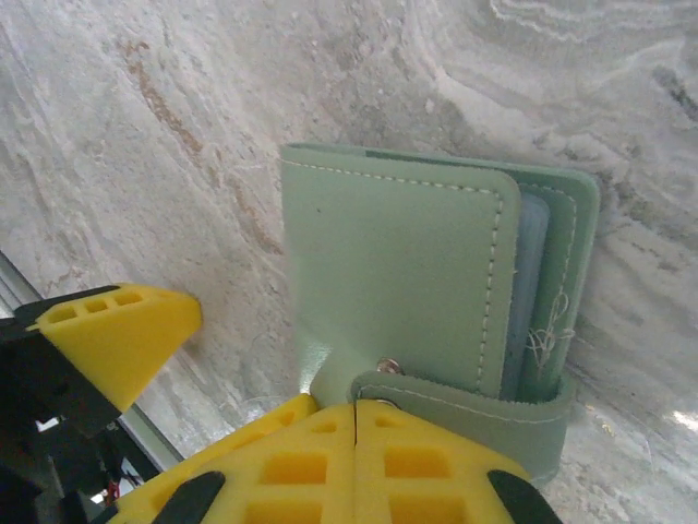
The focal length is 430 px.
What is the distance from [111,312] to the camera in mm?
173

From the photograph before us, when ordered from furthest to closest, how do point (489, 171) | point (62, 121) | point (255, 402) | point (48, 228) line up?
point (48, 228), point (62, 121), point (255, 402), point (489, 171)

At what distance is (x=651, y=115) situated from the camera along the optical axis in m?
0.076

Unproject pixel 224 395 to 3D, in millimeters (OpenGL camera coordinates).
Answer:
(-60, -64, -203)

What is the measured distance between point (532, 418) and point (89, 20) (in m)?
0.239

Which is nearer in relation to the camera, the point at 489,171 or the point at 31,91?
the point at 489,171

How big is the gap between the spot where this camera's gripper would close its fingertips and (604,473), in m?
0.060

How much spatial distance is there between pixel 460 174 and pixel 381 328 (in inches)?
1.57

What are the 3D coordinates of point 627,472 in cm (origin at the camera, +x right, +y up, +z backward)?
(6.2, -4.7, -9.4)

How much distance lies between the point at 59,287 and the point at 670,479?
0.378m

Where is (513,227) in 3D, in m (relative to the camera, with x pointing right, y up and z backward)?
(0.027, 0.006, -0.070)

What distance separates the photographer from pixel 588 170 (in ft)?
0.278

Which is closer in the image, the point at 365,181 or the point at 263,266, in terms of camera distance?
the point at 365,181

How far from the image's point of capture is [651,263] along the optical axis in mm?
82

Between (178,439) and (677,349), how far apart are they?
0.254 metres

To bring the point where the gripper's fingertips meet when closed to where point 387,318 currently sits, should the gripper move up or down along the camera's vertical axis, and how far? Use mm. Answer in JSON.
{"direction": "up", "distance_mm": 23}

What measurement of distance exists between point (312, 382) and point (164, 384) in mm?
155

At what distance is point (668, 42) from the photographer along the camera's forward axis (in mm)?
72

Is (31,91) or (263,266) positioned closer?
(263,266)

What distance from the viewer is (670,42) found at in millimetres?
72

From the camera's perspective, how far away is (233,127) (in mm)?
149

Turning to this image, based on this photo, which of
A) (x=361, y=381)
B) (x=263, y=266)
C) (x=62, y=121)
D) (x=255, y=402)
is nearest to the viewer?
(x=361, y=381)

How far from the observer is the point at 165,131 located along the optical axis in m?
0.178

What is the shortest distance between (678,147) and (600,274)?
27 millimetres

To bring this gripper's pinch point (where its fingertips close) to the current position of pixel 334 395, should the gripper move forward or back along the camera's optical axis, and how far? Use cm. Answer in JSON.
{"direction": "forward", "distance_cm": 2.7}

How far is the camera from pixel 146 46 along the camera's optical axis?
171 mm

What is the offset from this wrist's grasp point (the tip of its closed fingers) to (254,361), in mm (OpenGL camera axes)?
(-41, -6, -85)
